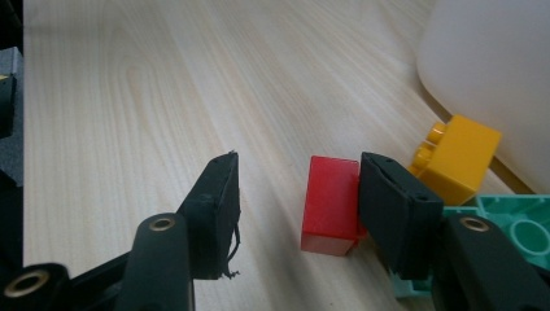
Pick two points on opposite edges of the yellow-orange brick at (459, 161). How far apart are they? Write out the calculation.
Actual span ≈ 3.1 cm
Edges: (420, 144), (485, 173)
Apparent span = √((485 - 420)² + (173 - 144)²) = 71 px
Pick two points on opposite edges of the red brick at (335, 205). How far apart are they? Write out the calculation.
Actual span ≈ 1.7 cm
Edges: (305, 203), (357, 208)
Apparent span = √((357 - 305)² + (208 - 203)²) = 52 px
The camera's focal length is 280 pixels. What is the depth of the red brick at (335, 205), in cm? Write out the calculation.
Distance = focal length · actual span / apparent span = 280 · 1.7 / 52 = 9.2 cm
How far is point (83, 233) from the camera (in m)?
0.136
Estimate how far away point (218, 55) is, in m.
0.194
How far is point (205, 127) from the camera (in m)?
0.164
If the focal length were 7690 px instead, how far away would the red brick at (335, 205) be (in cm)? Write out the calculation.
Distance = focal length · actual span / apparent span = 7690 · 1.7 / 52 = 251.4 cm
